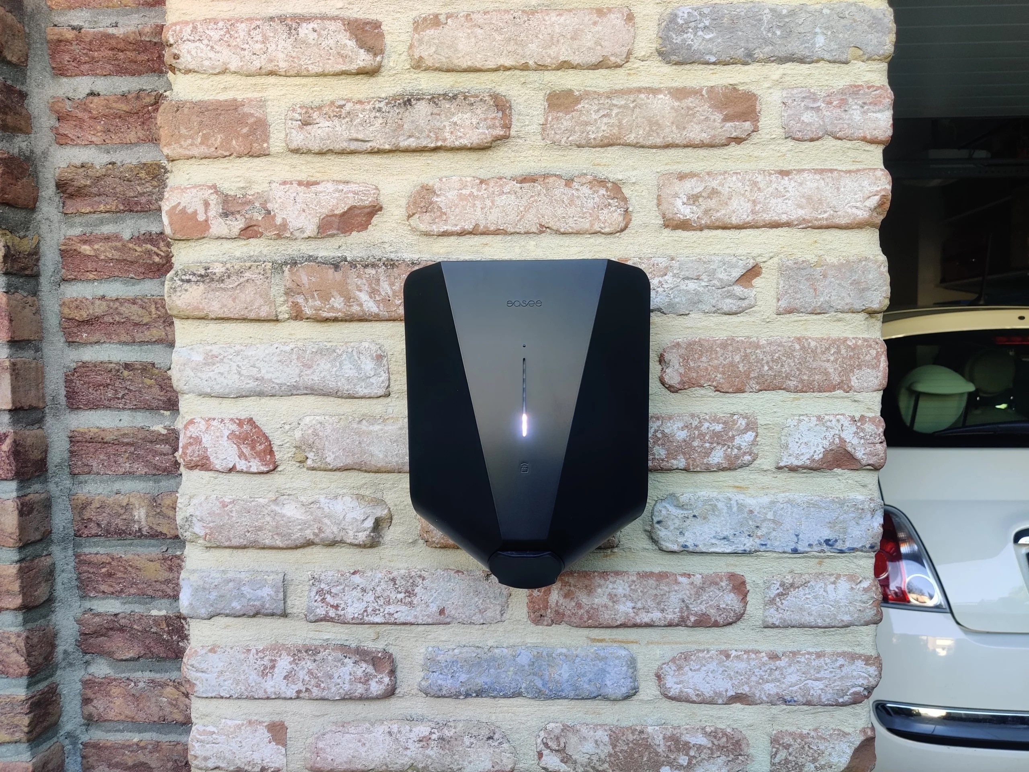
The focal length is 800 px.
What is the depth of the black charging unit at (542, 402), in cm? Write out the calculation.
Edges: (527, 260), (527, 588)
Real size ≈ 25.9 cm
Apparent size = 588 - 260 = 328 px
Distance = focal length * real size / apparent size = 800 * 25.9 / 328 = 63.2 cm
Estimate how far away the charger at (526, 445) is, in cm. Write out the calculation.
Edges: (524, 259), (524, 589)
Real size ≈ 26.0 cm
Apparent size = 589 - 259 = 330 px
Distance = focal length * real size / apparent size = 800 * 26.0 / 330 = 63.0 cm
